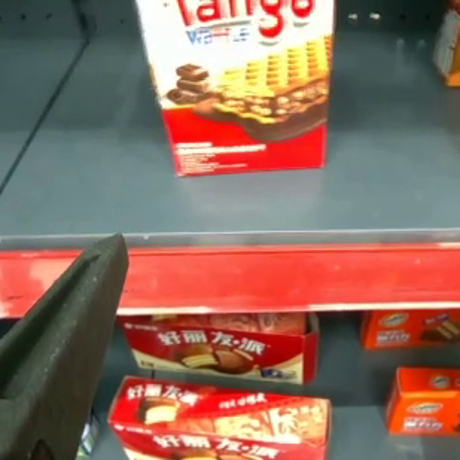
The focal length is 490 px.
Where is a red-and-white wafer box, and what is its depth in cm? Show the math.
Pixel: (249, 82)
Edges: (155, 88), (329, 88)
Apparent size = 329 − 155 = 174 px
Actual size ≈ 9.8 cm
Depth = focal length × actual size / apparent size = 490 × 9.8 / 174 = 27.6 cm
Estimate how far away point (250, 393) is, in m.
0.525
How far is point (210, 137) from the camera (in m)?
0.293
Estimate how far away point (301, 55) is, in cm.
26.3
